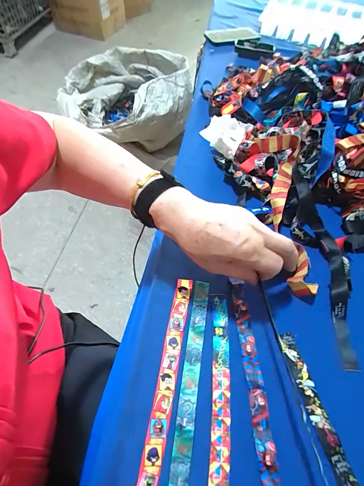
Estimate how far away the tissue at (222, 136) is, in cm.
50.9
